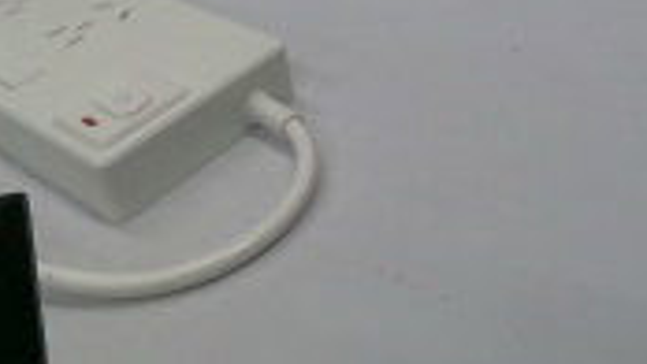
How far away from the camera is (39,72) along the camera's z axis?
28.8 cm

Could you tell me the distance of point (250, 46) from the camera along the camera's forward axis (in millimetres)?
288

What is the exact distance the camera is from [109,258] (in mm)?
248

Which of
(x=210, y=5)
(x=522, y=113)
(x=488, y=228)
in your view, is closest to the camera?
(x=488, y=228)

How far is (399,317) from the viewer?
0.718 feet

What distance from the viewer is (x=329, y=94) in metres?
0.304

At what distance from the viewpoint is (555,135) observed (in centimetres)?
27.3

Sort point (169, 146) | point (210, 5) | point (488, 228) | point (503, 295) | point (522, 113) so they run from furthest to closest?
1. point (210, 5)
2. point (522, 113)
3. point (169, 146)
4. point (488, 228)
5. point (503, 295)

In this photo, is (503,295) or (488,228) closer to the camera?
(503,295)

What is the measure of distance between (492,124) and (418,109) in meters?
0.028

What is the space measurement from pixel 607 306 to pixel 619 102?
0.097 metres

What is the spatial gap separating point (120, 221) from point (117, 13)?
10.0 cm

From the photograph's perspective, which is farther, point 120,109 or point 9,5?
point 9,5

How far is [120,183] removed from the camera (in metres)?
0.252

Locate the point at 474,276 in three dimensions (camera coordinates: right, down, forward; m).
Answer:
(0.042, 0.027, 0.228)

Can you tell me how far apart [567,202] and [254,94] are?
0.112 m

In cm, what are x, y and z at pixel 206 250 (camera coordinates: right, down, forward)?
(-3.5, 2.1, 24.7)

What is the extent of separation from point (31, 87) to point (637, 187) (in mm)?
205

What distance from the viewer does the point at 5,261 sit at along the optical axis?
8.5 centimetres

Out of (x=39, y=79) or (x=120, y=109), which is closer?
(x=120, y=109)

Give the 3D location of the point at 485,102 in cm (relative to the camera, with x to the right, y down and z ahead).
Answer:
(5.9, -2.9, 29.2)

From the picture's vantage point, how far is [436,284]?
0.744ft
